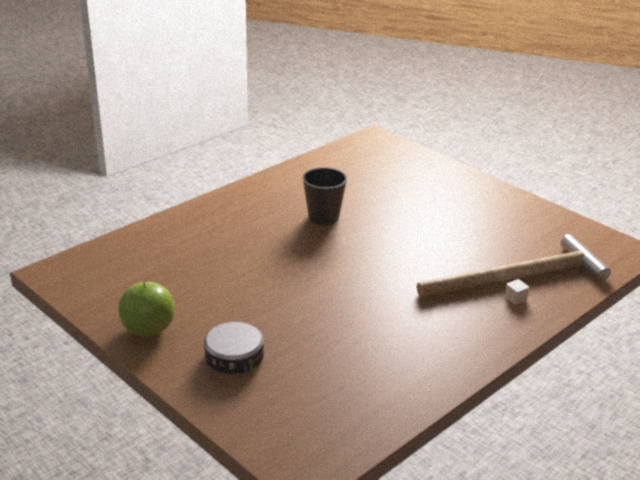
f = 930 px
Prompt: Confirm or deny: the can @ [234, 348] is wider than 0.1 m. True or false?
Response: False

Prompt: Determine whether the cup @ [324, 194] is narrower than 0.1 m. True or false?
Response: True

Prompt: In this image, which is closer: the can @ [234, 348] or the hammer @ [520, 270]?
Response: can

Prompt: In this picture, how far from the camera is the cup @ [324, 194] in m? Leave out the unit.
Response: 1.62

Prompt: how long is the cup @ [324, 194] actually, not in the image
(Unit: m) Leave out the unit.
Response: 0.11

